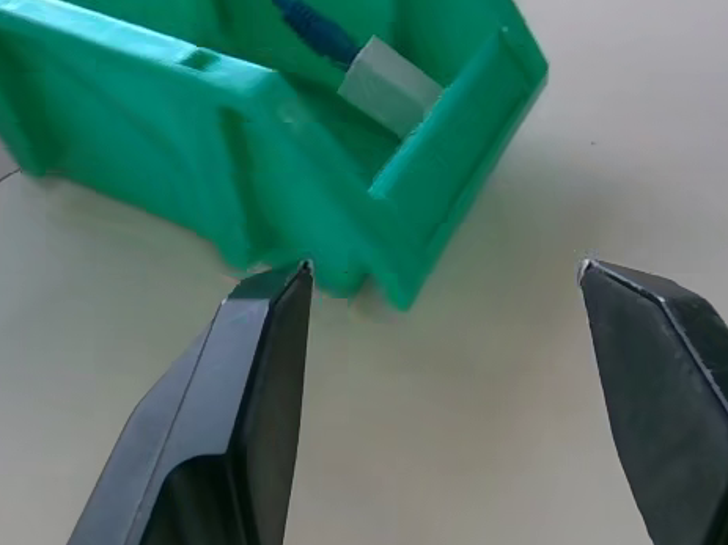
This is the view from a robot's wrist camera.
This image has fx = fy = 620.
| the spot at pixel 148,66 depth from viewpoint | 154 mm |
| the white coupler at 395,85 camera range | 213 mm |
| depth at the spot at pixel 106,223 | 225 mm |
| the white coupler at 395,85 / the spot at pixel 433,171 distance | 51 mm |
